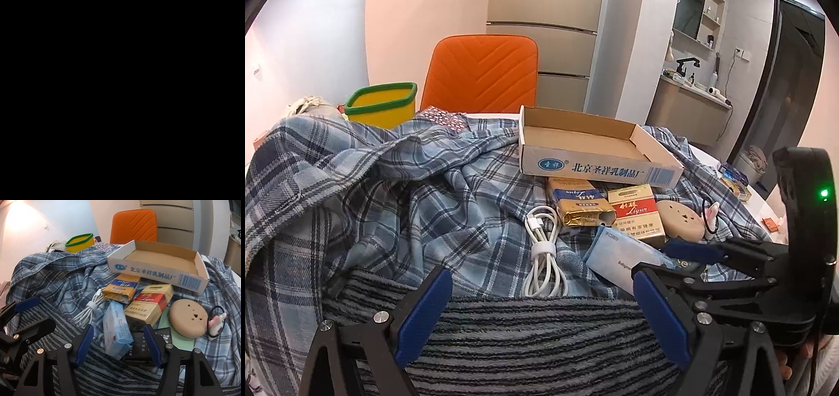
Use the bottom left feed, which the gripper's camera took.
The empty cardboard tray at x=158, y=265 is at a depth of 183mm.
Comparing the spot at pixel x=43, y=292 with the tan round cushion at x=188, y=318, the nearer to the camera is the tan round cushion at x=188, y=318.
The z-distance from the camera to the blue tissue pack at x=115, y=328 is 120mm.
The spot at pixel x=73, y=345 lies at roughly 72mm from the camera.
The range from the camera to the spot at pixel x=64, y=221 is 1791mm.
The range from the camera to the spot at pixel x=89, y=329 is 101mm.
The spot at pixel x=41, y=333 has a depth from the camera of 74mm.
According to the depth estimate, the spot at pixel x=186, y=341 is 122mm from the camera.
